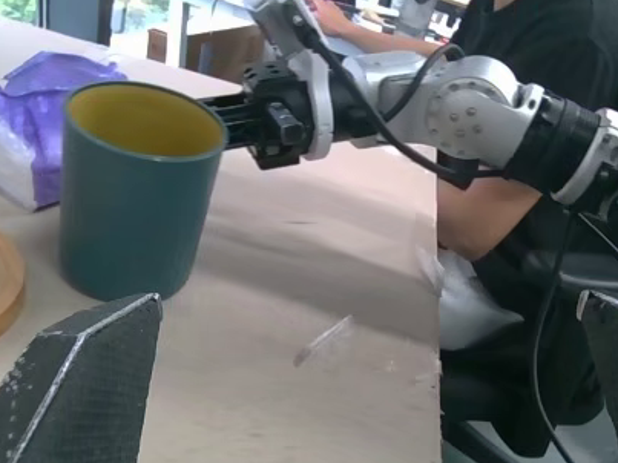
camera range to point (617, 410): 8.6 centimetres
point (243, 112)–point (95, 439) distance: 31.8 centimetres
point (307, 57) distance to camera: 37.0 centimetres
